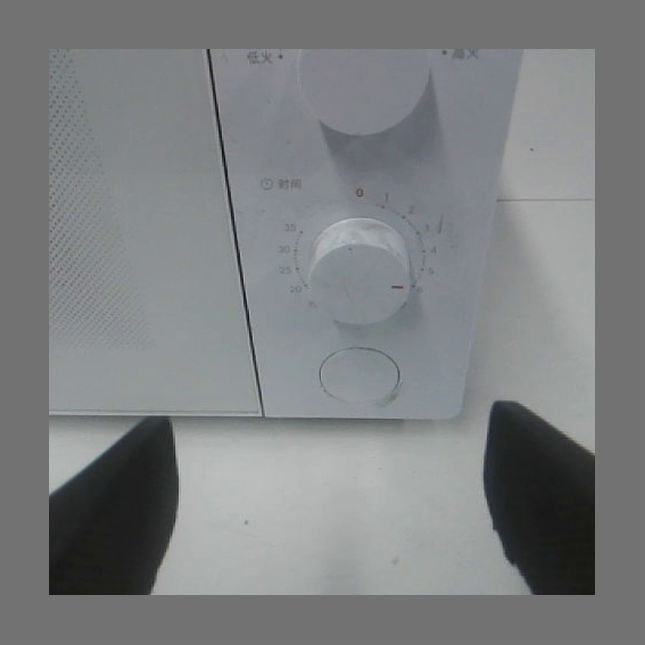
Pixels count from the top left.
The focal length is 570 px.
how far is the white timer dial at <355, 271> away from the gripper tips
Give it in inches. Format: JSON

{"estimate_in": 3.5}

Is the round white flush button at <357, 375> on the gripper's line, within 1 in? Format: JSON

{"estimate": false}

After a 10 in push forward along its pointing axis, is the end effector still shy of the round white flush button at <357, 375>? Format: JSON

{"estimate": false}

